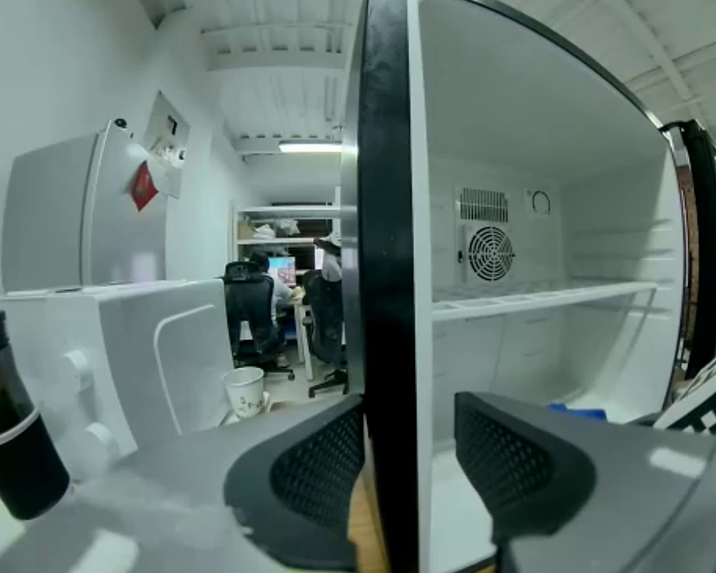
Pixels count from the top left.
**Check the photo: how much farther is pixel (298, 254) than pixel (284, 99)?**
1238 mm

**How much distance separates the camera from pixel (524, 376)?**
335 mm

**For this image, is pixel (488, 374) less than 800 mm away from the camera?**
Yes

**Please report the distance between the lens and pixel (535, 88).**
129 mm

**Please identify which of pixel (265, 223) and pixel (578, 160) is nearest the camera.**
Pixel (578, 160)

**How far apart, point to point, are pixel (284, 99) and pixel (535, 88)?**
2983 mm

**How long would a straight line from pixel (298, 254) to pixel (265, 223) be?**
682 mm

